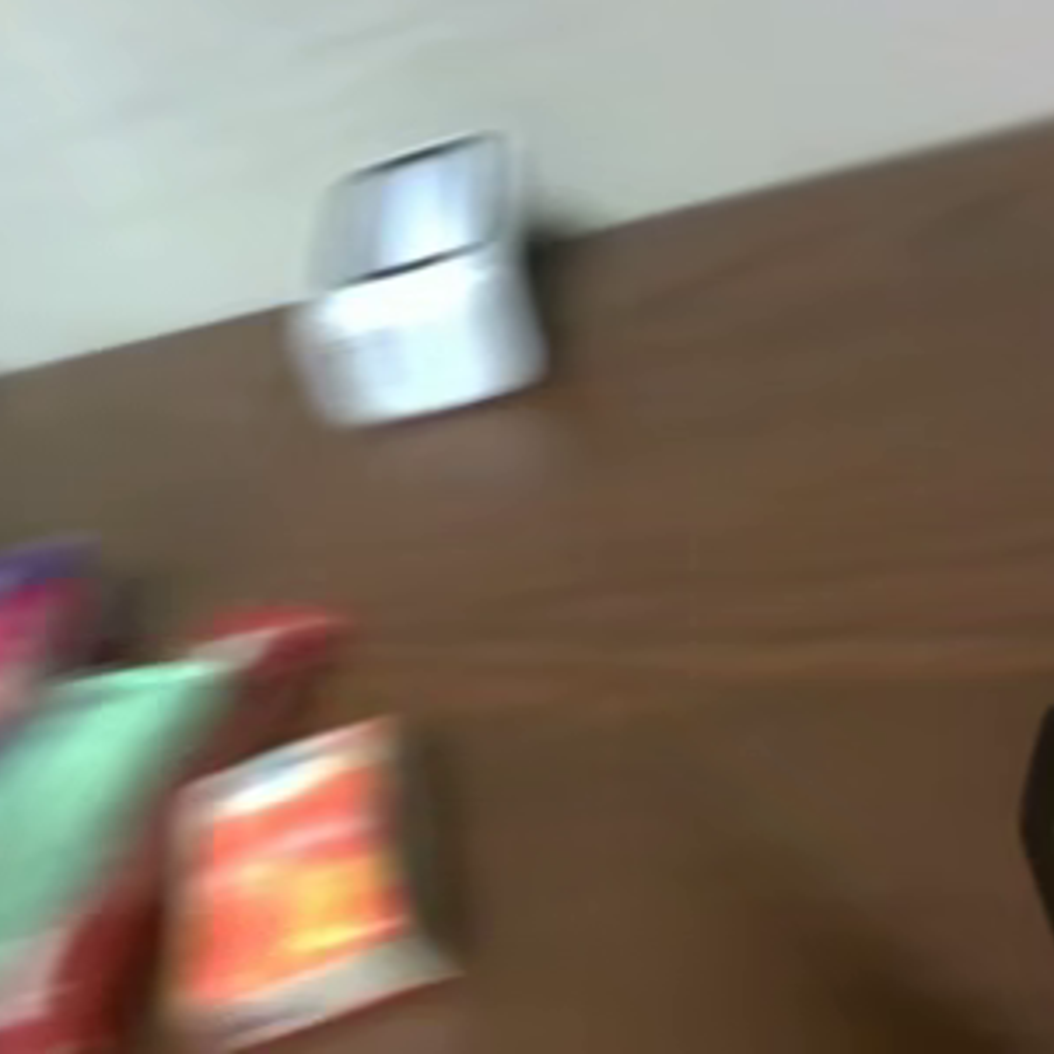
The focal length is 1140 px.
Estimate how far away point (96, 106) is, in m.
0.67
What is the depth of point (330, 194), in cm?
66.0
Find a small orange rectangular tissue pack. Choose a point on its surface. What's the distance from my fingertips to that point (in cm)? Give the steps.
Where the fingertips would meet: pixel (425, 836), depth ≈ 9.5 cm
Small orange rectangular tissue pack: pixel (302, 936), depth ≈ 27.3 cm
Forward = object depth - fingertip depth = 27.3 - 9.5 = 17.8 cm
Right of the fingertips ≈ -3.0 cm
Down from the fingertips ≈ 9.0 cm
Straight-line distance = √(forward² + right² + down²) = √(17.8² + (-3.0)² + 9.0²) = 20.2 cm
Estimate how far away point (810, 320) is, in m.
0.47
